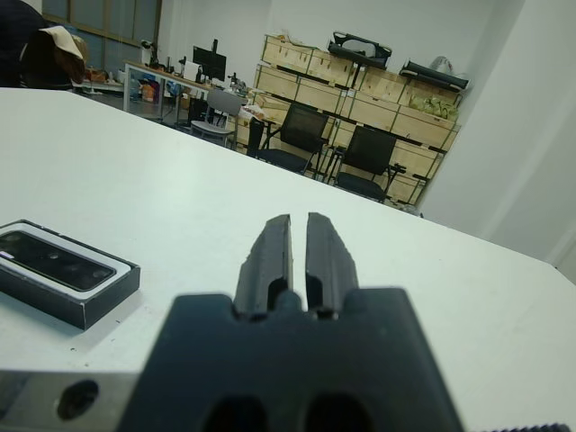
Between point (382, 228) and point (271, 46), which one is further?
point (271, 46)

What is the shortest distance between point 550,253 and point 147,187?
10.152ft

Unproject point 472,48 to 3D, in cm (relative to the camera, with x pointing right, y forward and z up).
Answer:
(169.0, 252.5, 175.9)

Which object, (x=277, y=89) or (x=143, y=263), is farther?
(x=277, y=89)

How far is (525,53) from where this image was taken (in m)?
1.974

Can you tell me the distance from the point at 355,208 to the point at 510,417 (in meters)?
0.406

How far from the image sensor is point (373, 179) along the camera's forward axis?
2.600 m

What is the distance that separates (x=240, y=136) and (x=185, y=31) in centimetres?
219.7

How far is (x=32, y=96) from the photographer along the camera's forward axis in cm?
61.1

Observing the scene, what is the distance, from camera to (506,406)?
0.209 m

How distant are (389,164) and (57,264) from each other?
2.669 metres

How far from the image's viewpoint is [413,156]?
251.9 centimetres

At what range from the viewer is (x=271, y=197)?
1.555 feet

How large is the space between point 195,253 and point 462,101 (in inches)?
117.05

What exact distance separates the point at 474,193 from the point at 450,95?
94.8cm

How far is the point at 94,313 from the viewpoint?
0.167m

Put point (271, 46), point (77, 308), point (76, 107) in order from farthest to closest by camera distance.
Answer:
1. point (271, 46)
2. point (76, 107)
3. point (77, 308)

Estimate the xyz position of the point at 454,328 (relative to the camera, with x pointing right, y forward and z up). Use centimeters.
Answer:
(16.7, 28.4, -10.3)

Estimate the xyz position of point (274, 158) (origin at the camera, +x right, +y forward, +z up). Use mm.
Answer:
(-197, 2277, 616)

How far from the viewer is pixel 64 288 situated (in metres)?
0.161

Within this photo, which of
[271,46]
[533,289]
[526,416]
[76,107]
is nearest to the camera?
[526,416]

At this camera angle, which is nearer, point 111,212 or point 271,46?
point 111,212

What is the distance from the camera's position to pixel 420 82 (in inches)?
98.05
